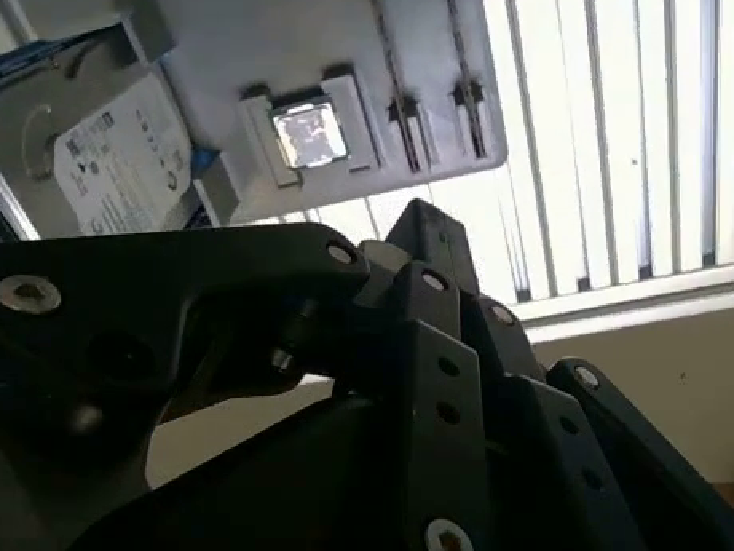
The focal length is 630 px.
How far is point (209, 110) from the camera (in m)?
0.344
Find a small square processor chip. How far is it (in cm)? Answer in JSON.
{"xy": [308, 134], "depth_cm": 33.9}
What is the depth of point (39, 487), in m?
0.064
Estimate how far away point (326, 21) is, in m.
0.319
